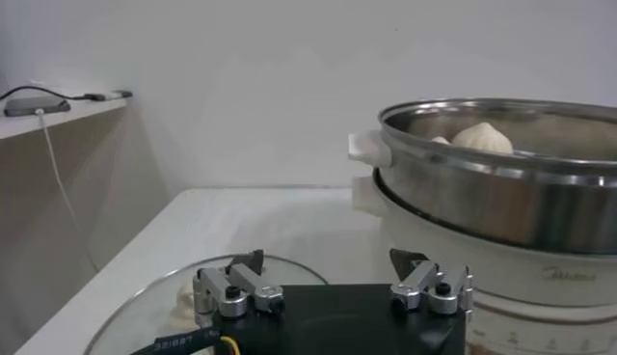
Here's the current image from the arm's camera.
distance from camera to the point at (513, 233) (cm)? Maybe 23.9 cm.
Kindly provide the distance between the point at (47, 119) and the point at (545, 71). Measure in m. Just about 0.863 m.
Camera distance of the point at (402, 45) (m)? About 0.598 m.
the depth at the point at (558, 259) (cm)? It's about 23.2 cm away.
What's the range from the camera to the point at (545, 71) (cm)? Maybe 59.9 cm.
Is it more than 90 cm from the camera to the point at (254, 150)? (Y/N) N
